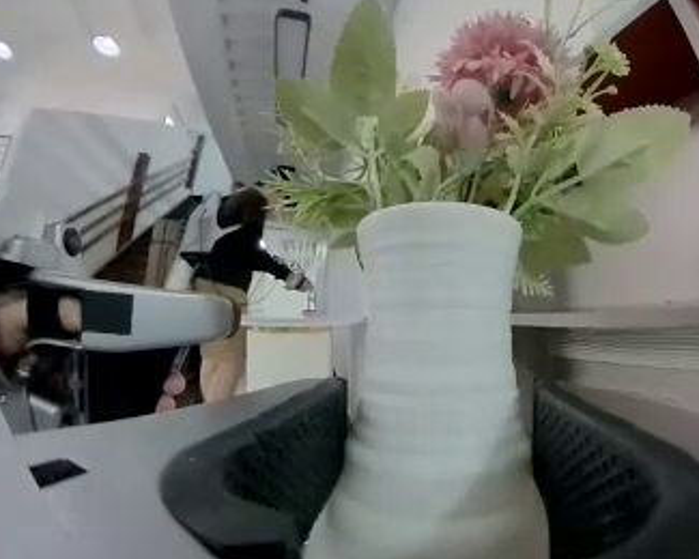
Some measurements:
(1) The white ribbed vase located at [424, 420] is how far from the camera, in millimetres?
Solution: 83 millimetres
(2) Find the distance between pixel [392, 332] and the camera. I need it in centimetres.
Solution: 8.9 centimetres
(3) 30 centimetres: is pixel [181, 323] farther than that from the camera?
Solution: nope
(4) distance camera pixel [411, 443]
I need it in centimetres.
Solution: 8.4 centimetres
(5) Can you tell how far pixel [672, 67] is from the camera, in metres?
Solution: 0.158 metres
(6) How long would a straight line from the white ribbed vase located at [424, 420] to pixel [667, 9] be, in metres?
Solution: 0.309 metres
